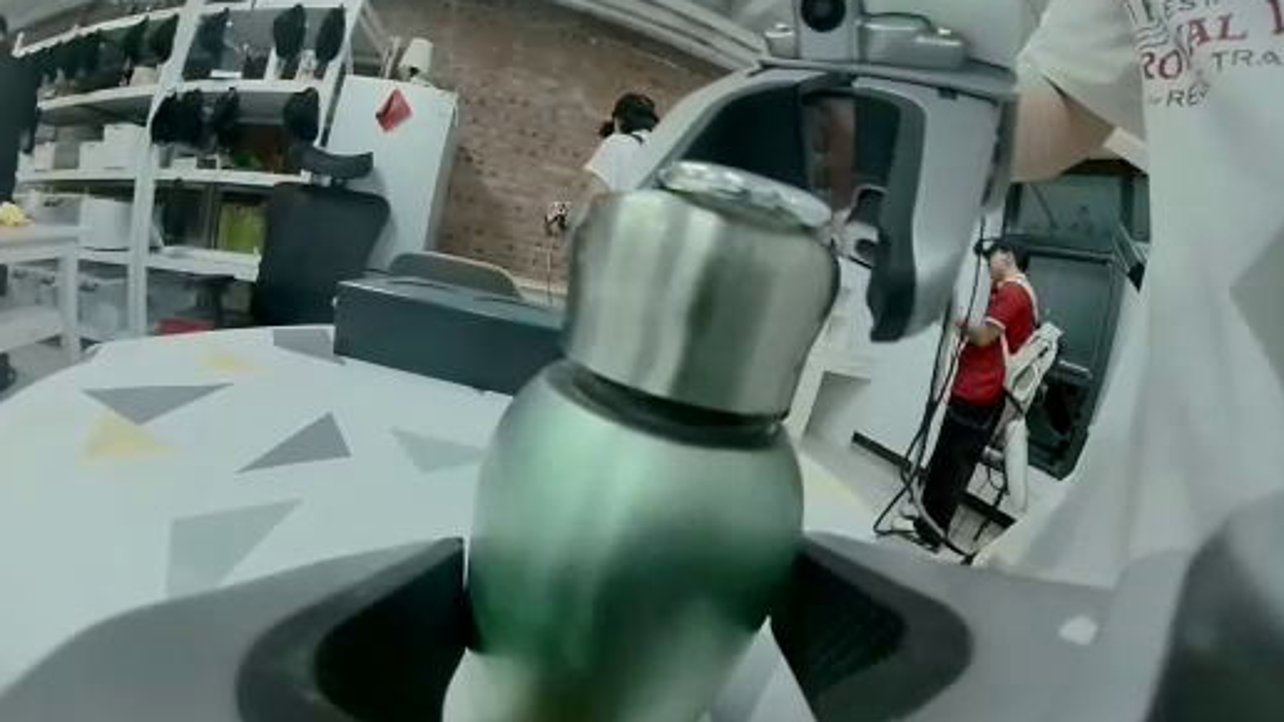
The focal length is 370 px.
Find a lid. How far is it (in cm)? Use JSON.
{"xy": [700, 280], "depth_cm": 7.0}
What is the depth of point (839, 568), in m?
0.08
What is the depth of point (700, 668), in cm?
8.0
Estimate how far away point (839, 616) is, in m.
0.07
